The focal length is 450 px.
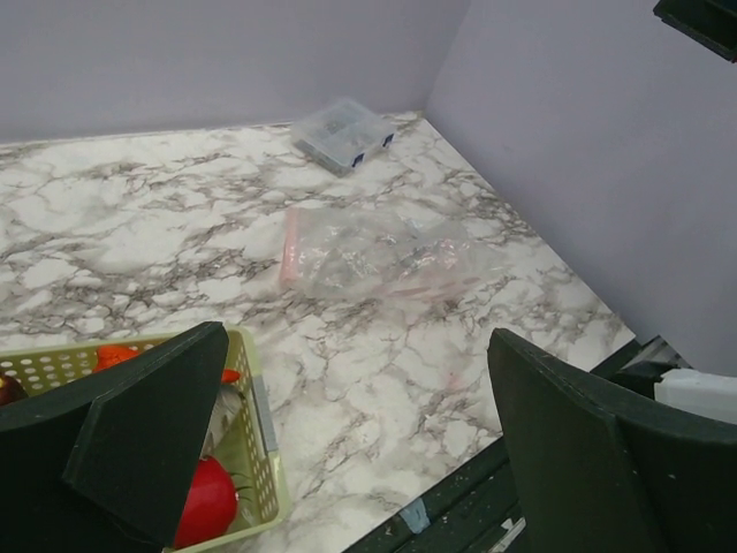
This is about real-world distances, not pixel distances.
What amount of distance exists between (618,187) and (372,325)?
54.3 centimetres

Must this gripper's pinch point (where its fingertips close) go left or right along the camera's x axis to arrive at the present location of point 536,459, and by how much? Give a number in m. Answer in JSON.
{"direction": "right", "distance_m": 0.045}

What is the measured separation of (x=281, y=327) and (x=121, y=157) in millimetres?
395

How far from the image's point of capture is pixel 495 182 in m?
1.036

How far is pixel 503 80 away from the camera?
953 mm

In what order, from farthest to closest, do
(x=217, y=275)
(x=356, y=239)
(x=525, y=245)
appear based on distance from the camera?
1. (x=525, y=245)
2. (x=356, y=239)
3. (x=217, y=275)

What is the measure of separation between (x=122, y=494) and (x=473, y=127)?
1076 mm

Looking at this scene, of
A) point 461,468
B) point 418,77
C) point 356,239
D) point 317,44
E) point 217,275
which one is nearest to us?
point 461,468

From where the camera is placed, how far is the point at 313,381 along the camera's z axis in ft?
1.893

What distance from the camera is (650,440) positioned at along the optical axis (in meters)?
0.063

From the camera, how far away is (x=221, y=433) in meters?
0.424

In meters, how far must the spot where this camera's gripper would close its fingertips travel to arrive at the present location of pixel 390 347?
0.507

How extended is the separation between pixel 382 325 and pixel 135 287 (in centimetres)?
33.9

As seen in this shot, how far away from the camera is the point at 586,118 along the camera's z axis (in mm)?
844

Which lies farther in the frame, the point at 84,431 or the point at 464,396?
the point at 464,396

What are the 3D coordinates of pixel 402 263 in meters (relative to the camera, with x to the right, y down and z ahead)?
(0.052, -0.032, 0.762)

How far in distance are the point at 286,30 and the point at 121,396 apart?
832 millimetres

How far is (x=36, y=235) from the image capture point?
582mm

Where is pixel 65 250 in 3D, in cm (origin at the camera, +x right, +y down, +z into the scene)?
(-39.9, -4.1, 58.1)

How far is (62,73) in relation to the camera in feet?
2.088

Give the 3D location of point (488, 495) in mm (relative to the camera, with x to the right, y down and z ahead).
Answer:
(146, 266, 557)

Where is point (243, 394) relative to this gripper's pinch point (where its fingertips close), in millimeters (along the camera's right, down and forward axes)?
(-135, 105, 347)

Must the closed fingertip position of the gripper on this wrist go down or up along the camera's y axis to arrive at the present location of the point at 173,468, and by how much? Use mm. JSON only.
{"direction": "down", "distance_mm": 27}

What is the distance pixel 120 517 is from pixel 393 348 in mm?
569

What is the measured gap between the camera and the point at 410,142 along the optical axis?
1.024 meters

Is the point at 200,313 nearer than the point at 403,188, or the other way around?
the point at 200,313
